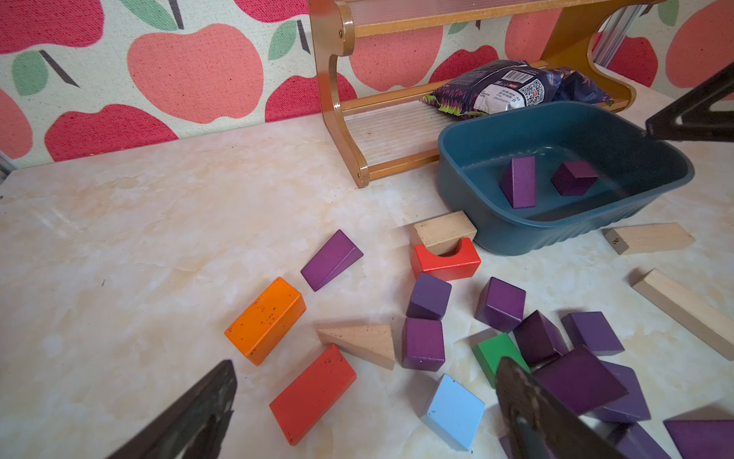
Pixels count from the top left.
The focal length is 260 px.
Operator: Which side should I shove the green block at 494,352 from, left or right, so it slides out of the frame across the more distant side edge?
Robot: Right
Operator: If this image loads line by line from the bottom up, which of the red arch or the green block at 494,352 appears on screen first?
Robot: The green block
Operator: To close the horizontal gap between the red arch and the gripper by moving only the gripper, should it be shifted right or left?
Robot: Right
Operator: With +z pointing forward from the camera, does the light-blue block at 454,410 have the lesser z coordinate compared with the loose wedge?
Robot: Yes
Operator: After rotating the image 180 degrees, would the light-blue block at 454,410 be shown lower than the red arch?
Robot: No
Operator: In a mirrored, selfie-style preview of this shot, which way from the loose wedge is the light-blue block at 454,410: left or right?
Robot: Left
